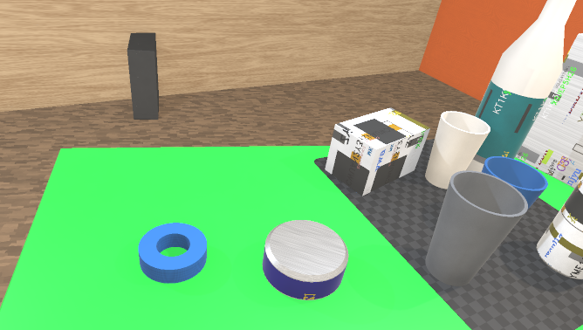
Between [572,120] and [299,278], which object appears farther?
[572,120]

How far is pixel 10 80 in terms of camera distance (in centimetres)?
226.4

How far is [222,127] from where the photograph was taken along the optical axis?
2528mm

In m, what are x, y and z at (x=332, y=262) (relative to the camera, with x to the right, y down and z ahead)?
(0.039, 0.094, 0.378)

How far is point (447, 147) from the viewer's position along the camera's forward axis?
0.545 metres

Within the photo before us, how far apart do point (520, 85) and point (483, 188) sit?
0.186 metres

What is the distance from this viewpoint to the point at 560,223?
0.450 metres

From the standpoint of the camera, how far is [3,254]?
148.4cm

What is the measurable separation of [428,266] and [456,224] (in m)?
0.078

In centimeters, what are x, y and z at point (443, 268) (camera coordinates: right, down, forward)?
(16.2, 11.0, 41.3)

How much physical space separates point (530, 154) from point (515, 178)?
0.222m

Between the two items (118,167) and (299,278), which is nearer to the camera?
(299,278)

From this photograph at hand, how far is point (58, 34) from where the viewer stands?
7.452 ft

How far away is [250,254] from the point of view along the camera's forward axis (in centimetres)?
41.9

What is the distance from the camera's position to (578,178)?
631 mm

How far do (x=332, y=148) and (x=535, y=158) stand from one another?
0.385m
